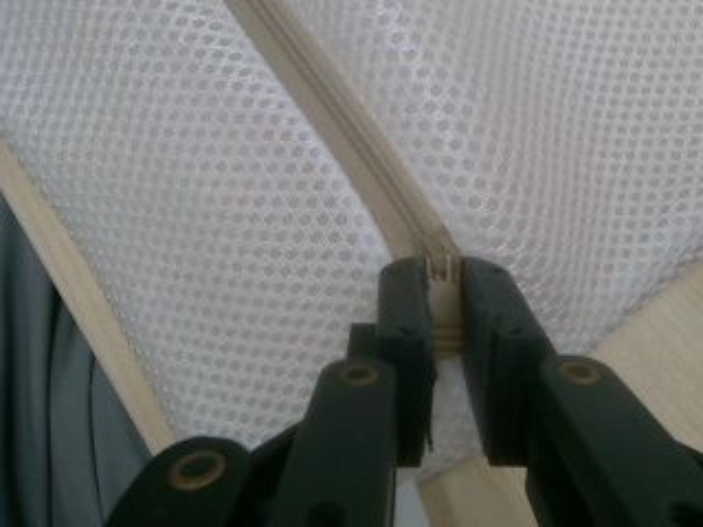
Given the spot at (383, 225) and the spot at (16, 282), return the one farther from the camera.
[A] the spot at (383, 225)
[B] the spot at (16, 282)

[B] the spot at (16, 282)

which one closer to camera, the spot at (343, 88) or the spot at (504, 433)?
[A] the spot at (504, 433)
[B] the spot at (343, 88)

[A] the spot at (504, 433)

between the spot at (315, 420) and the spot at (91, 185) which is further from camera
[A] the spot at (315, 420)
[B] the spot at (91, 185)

[B] the spot at (91, 185)

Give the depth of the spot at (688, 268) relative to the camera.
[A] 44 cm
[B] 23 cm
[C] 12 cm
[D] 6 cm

[C] 12 cm

